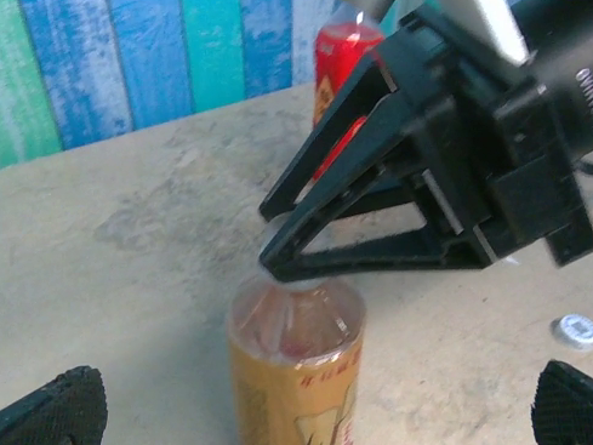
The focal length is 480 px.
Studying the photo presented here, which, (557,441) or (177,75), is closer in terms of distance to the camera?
(557,441)

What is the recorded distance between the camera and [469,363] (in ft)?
1.174

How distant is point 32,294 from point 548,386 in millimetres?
419

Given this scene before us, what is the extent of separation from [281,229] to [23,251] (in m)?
0.371

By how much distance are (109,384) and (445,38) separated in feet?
1.023

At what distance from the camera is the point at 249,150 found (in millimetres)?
616

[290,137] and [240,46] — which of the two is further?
[240,46]

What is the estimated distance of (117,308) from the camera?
0.394 meters

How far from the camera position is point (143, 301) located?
1.317 feet

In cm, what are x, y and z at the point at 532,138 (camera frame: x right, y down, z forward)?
(6.0, -2.1, 11.8)

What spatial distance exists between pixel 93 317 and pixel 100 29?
374 millimetres

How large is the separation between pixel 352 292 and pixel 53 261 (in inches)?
13.15

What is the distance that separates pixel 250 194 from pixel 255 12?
33.0 centimetres

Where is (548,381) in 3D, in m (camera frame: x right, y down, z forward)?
(0.047, 0.029, 0.085)

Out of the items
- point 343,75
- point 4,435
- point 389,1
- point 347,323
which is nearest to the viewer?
point 4,435

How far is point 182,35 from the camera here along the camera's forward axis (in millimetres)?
651

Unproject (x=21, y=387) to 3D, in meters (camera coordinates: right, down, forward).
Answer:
(-0.192, 0.115, 0.334)

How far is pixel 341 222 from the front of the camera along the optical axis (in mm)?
497

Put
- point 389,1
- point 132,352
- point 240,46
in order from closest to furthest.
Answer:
point 389,1 → point 132,352 → point 240,46

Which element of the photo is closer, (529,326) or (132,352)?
(132,352)

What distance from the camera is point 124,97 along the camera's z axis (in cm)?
63.7

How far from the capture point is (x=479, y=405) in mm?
329

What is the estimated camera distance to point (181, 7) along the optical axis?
0.632 m
